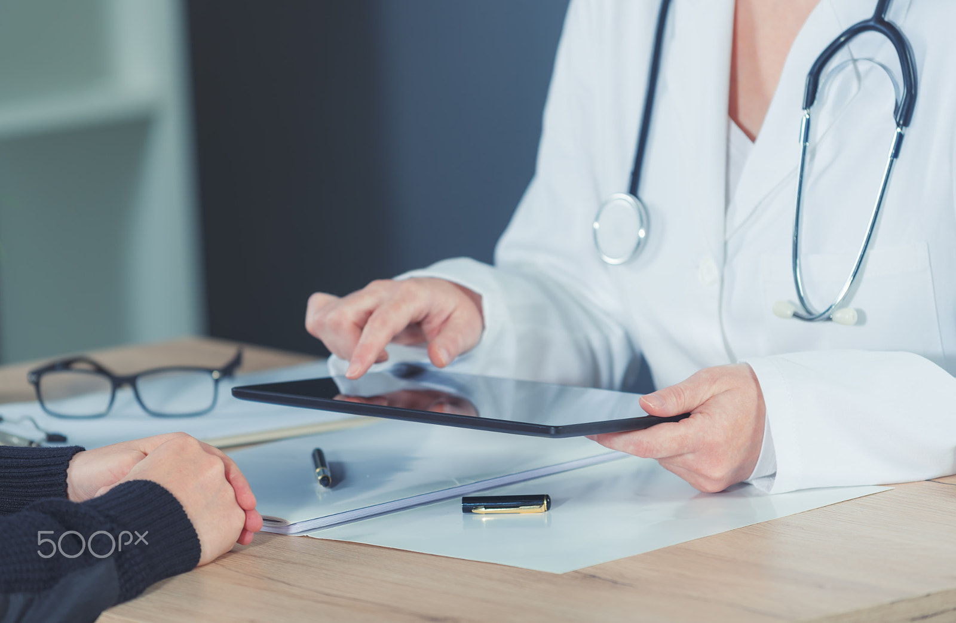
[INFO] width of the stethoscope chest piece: 4.9 centimetres
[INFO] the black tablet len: 23.4 centimetres
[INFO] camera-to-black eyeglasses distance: 98.2 centimetres
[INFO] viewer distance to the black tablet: 70.4 centimetres
